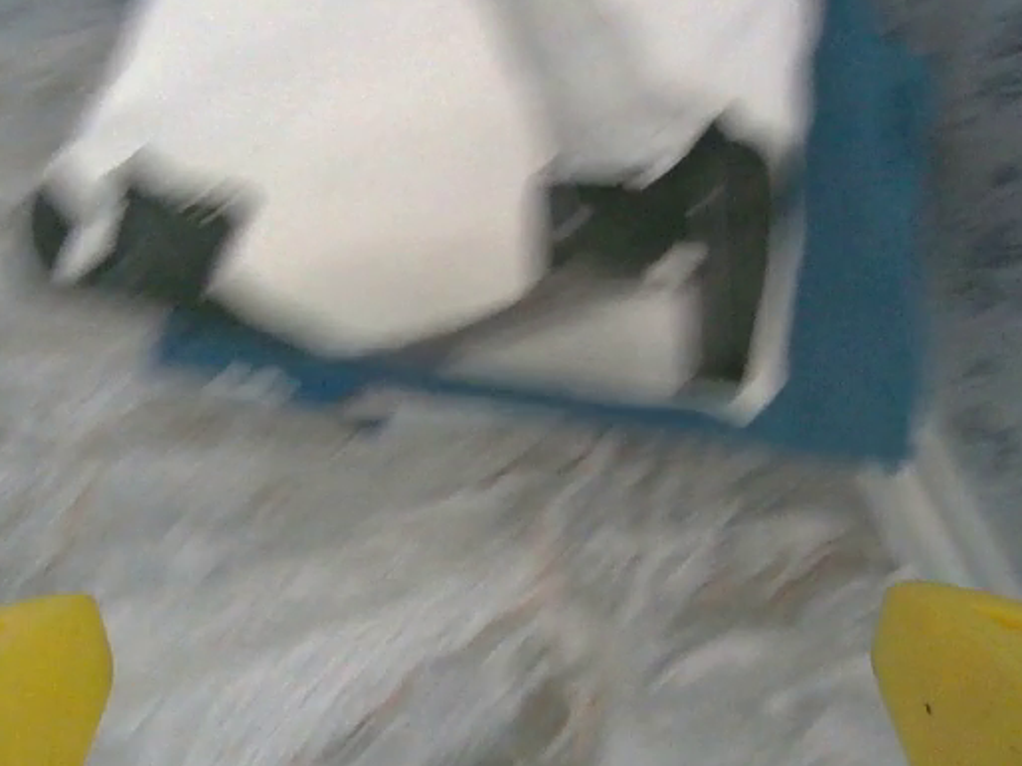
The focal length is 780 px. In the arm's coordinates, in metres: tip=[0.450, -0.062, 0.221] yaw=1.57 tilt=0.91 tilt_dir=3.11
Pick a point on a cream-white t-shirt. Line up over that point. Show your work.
Cream-white t-shirt: at (362, 114)
Going straight down, the gripper lands at: (466, 694)
Offset right in the image: about -0.032 m
Offset up in the image: about 0.147 m
Image right, in the arm's axes = (cos(yaw), sin(yaw)) = (cos(1.57), sin(1.57)) = (0.001, 1.000)
Image up, in the arm's axes = (-sin(yaw), cos(yaw)) = (-1.000, 0.001)
Move = offset right * image right + offset up * image up = -0.032 * (0.001, 1.000) + 0.147 * (-1.000, 0.001) = (-0.147, -0.032) m
Target = tip + move = (0.450, -0.062) + (-0.147, -0.032) = (0.303, -0.094) m
Length of the move = sqrt((-0.147)^2 + (-0.032)^2) = 0.150 m
Already lined up (within 0.02 m)? 0.150 >= 0.02, so no
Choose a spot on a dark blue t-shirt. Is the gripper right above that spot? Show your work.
Dark blue t-shirt: at (871, 293)
Going straight down, the gripper lands at: (466, 694)
Offset right in the image: about 0.113 m
Offset up in the image: about 0.098 m
Image right, in the arm's axes = (cos(yaw), sin(yaw)) = (cos(1.57), sin(1.57)) = (0.001, 1.000)
Image up, in the arm's axes = (-sin(yaw), cos(yaw)) = (-1.000, 0.001)
Move = offset right * image right + offset up * image up = 0.113 * (0.001, 1.000) + 0.098 * (-1.000, 0.001) = (-0.098, 0.113) m
Target = tip + move = (0.450, -0.062) + (-0.098, 0.113) = (0.352, 0.051) m
Length of the move = sqrt((-0.098)^2 + 0.113^2) = 0.150 m
Lined up (within 0.02 m)? 0.150 >= 0.02, so no
